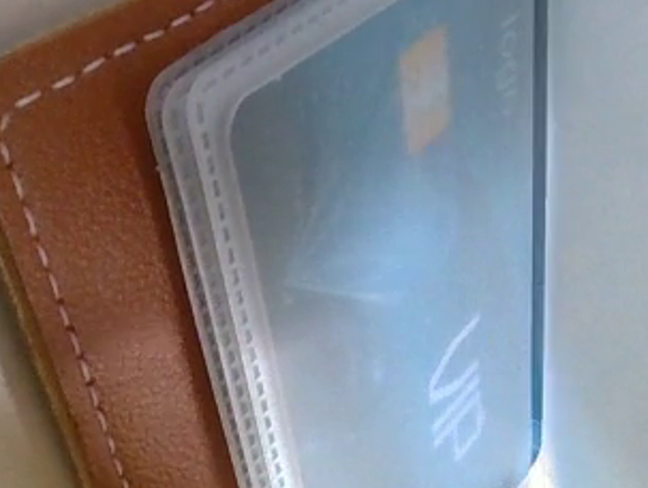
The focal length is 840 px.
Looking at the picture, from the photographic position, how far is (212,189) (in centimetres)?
7.5

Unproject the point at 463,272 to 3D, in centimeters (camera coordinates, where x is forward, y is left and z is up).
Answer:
(12.2, -1.9, -0.4)

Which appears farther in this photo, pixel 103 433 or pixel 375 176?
pixel 375 176

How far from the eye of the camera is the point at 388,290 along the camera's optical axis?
0.11 metres

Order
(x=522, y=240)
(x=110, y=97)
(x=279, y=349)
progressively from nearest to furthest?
1. (x=110, y=97)
2. (x=279, y=349)
3. (x=522, y=240)

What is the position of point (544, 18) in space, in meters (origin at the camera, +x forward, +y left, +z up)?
(0.126, -0.030, 0.032)

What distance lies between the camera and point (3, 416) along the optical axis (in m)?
0.07

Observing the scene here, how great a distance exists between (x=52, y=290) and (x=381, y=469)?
2.48 inches

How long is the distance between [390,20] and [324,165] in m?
0.02

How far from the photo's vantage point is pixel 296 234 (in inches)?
3.43

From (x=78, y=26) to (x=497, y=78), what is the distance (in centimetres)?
6.9

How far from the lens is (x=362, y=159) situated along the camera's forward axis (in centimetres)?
9.4

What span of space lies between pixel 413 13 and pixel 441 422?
0.201 ft

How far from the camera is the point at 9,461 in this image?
6.9 centimetres

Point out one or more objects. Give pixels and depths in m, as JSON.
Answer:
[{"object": "teal card", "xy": [400, 262], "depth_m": 0.107}]

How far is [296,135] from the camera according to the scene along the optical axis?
0.08m

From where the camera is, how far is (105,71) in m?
0.07

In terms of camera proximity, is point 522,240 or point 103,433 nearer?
point 103,433
